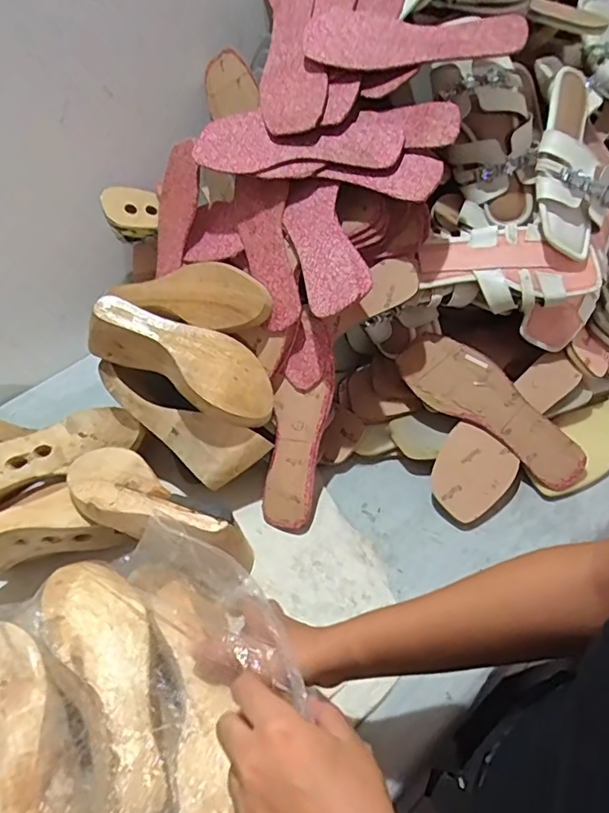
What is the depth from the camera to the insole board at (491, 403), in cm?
63.0
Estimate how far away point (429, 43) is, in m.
0.572
